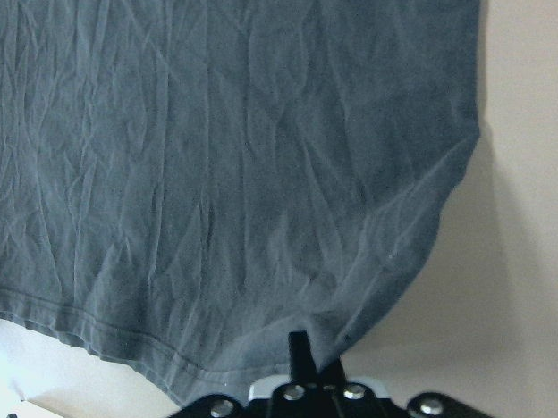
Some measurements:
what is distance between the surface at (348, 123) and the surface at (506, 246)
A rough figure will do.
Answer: 10 centimeters
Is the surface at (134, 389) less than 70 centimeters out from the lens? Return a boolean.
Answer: true
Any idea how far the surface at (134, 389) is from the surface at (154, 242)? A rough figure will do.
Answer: 12 centimeters
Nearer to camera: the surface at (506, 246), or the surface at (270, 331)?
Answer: the surface at (506, 246)
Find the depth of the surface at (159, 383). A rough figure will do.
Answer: 30 centimeters
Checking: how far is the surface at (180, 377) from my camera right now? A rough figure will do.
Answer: 29 centimeters
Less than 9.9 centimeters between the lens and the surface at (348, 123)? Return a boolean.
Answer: false
